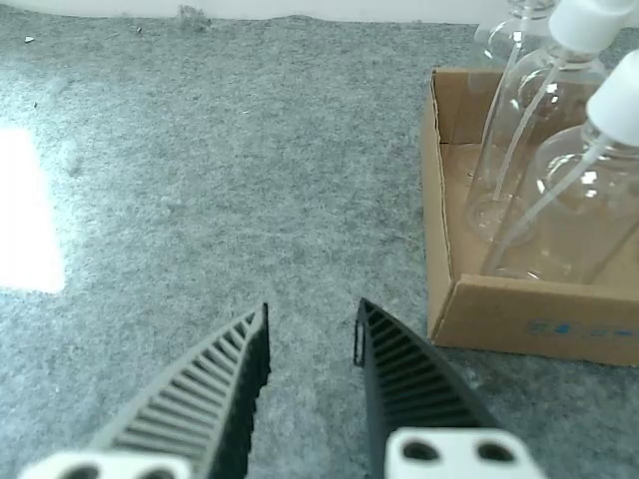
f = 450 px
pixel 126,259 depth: 26 cm
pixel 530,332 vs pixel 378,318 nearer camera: pixel 378,318
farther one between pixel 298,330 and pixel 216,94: pixel 216,94
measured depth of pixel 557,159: 15 cm
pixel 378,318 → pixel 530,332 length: 10 cm
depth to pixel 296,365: 21 cm
